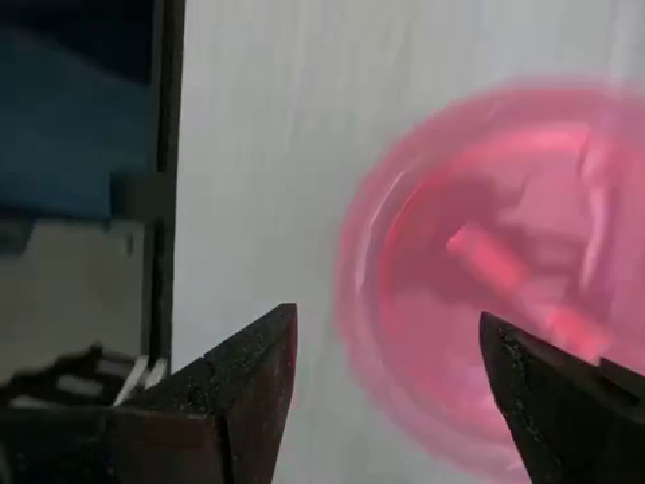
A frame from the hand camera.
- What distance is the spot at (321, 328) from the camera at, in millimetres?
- Somewhere near 200 millimetres.
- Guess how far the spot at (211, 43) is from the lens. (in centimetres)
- Its depth is about 20.6 centimetres.
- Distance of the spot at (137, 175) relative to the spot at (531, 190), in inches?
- About 7.3 inches.
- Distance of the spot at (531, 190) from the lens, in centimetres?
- Roughly 16.8 centimetres.
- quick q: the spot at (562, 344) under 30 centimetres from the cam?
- yep
